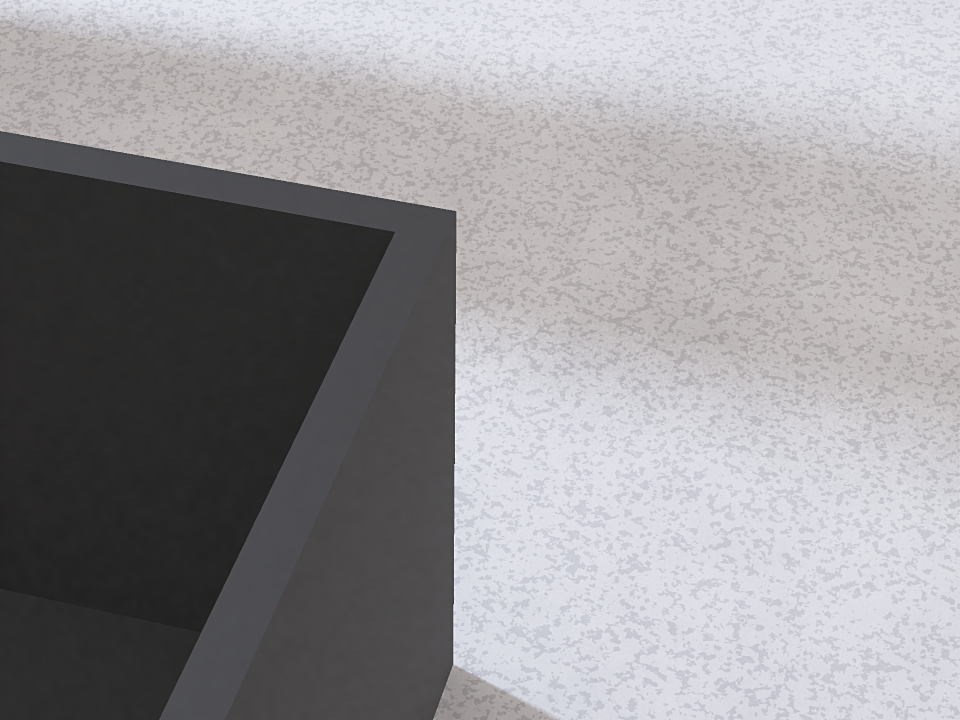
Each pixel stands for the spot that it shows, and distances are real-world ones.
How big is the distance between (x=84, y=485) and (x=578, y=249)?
0.562 ft

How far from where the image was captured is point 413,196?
1.896 feet

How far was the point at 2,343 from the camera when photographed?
417 mm

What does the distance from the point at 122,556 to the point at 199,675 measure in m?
0.15

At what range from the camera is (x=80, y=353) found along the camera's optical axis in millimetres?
413

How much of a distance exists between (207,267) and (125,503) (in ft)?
0.23

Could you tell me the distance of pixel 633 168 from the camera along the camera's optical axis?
0.59m

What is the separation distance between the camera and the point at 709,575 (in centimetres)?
47.7

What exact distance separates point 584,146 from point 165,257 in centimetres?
22.5

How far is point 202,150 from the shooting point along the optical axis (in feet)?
1.94

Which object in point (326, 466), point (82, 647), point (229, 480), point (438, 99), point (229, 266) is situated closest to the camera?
point (326, 466)

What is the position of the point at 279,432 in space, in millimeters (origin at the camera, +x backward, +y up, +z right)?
(-413, -14, -38)

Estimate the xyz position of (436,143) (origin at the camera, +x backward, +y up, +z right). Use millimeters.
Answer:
(-596, 59, -12)

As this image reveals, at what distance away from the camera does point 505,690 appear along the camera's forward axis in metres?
0.45

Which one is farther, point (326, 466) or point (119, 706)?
point (119, 706)

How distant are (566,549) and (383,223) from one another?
13.1 centimetres

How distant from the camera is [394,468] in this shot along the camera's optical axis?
0.37 metres

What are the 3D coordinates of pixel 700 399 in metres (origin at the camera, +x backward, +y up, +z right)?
(-0.520, -0.009, 0.053)

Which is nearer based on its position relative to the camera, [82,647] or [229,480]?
[229,480]

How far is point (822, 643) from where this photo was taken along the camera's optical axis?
463 mm

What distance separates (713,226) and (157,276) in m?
0.21

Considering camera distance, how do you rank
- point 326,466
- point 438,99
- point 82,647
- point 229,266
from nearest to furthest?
point 326,466 → point 229,266 → point 82,647 → point 438,99
